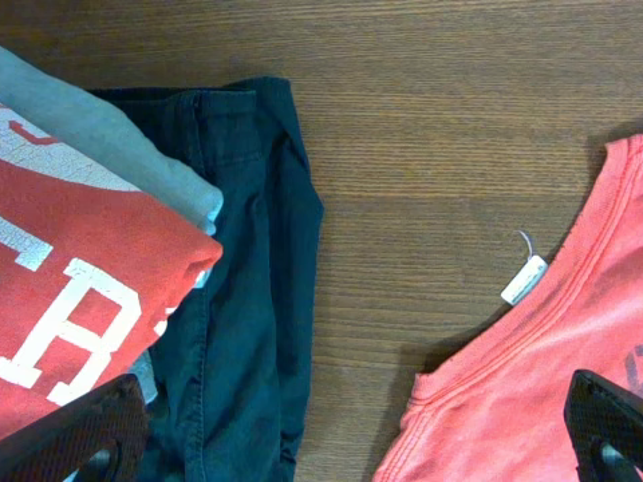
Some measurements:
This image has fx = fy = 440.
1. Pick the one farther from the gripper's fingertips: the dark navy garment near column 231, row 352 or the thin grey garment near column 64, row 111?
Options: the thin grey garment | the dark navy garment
the thin grey garment
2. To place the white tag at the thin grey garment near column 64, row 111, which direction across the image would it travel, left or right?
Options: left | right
left
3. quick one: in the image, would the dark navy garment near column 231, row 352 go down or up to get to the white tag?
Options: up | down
up
